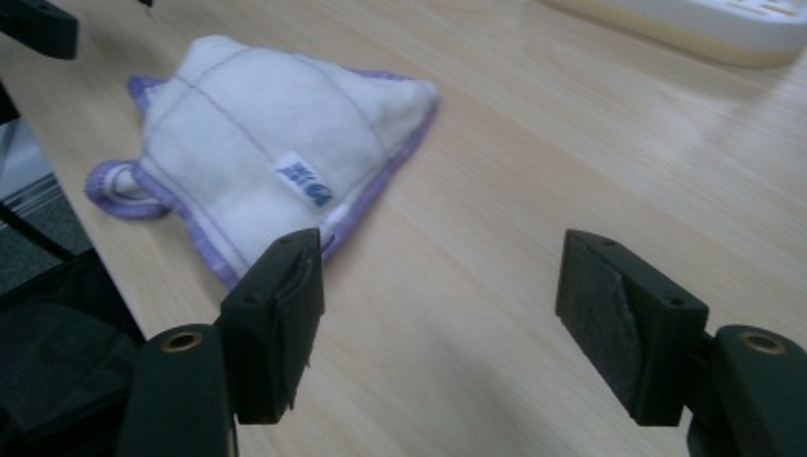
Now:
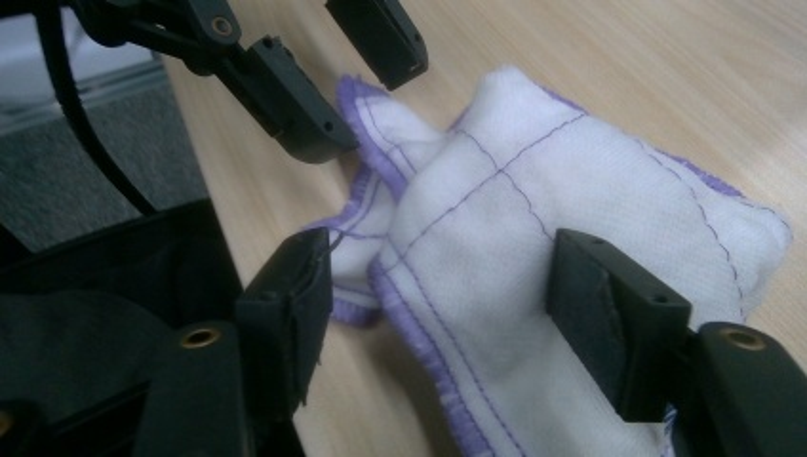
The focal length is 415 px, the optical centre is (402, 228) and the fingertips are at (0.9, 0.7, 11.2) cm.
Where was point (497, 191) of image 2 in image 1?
[190, 97]
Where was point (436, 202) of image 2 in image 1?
[156, 114]
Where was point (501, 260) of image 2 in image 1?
[195, 132]
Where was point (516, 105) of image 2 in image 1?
[204, 51]
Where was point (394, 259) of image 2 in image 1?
[142, 155]
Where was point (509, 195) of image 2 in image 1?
[197, 97]
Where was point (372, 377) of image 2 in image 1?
[165, 246]
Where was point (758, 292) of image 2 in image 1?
[390, 123]
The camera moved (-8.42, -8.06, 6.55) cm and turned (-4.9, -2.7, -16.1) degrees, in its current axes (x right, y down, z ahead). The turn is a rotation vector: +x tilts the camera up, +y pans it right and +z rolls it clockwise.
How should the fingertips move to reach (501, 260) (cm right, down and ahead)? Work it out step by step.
In image 1: (195, 132)
Lens distortion: small
Corrected for the turn = (195, 132) rotated by (4.9, 2.7, 16.1) degrees = (253, 45)
Shift in x = 253 - 501 = -248 px
Pixels from centre = 253 - 402 = -149 px
Depth = (focal length * move right - pixels from centre * move ahead) / shift = (415 * (-8.42) - (-149) * 6.55) / (-248) = (-3494.3 - (-975.95)) / (-248) = -2518.35 / (-248) = 10.2 cm
Right of the camera = (x - centre x) * depth / focal length = (501 - 402) * 10.2 / 415 = 2.4 cm
Down from the camera = (y - centre y) * depth / focal length = (260 - 228) * 10.2 / 415 = 0.8 cm
Offset = (right, down, depth) - fingertips = (2.4, 0.8, 10.2) - (0.9, 0.7, 11.2) = (1.5, 0.1, -1.0) cm
Between the fingers? yes
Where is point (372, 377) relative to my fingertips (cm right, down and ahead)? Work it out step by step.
In image 1: (165, 246)
Lens distortion: small
Corrected for the turn = (165, 246) rotated by (4.9, 2.7, 16.1) degrees = (198, 148)
Shift in y = 148 - 377 = -229 px
Pixels from centre = 148 - 228 = -80 px
Depth = (focal length * move down - pixels from centre * move ahead) / shift = (415 * (-8.06) - (-80) * 6.55) / (-229) = (-3344.9 - (-524)) / (-229) = -2820.9 / (-229) = 12.3 cm
Right of the camera = (x - centre x) * depth / focal length = (372 - 402) * 12.3 / 415 = -0.9 cm
Down from the camera = (y - centre y) * depth / focal length = (377 - 228) * 12.3 / 415 = 4.4 cm
Offset = (right, down, depth) - fingertips = (-0.9, 4.4, 12.3) - (0.9, 0.7, 11.2) = (-1.8, 3.7, 1.1) cm
Between the fingers? no
